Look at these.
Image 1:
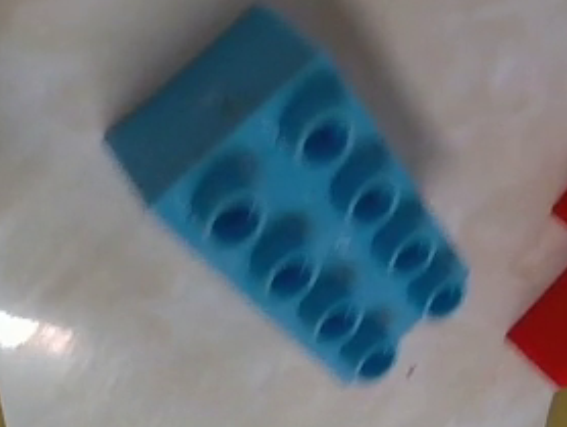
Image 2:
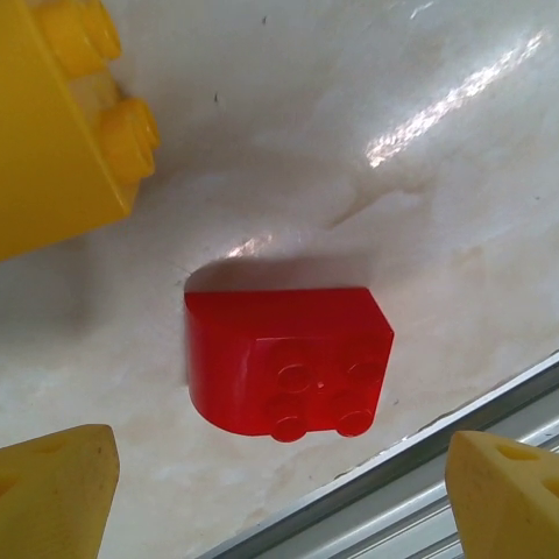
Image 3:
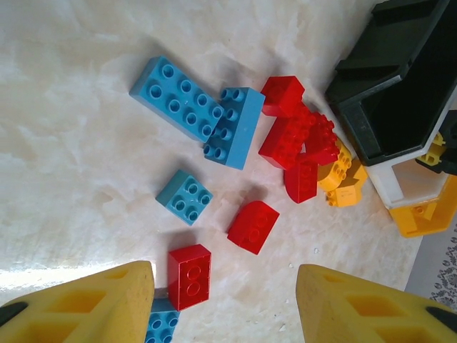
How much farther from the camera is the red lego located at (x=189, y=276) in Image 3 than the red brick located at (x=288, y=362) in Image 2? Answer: 0.136 metres
